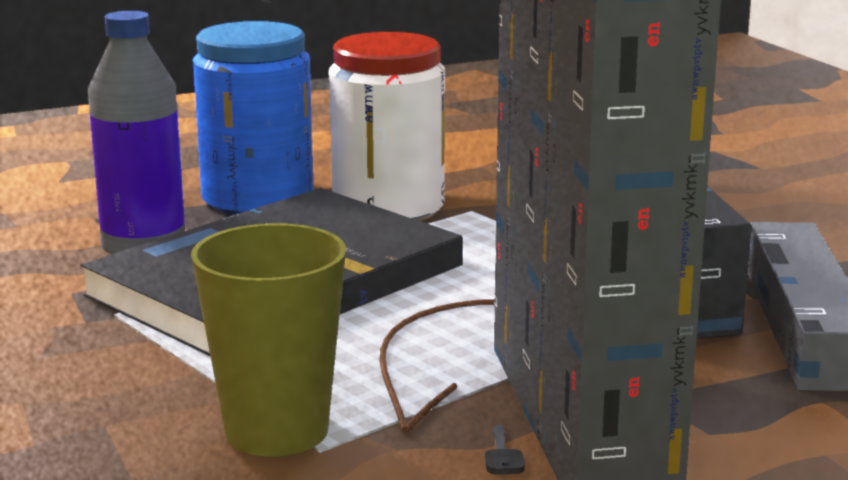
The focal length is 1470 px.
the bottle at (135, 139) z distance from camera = 1.03 m.
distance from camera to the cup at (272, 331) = 0.75 m.
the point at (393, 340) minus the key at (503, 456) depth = 0.14 m.
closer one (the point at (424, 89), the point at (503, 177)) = The point at (503, 177).
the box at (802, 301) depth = 0.89 m.
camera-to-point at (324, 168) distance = 1.25 m.
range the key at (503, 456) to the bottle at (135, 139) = 0.39 m.
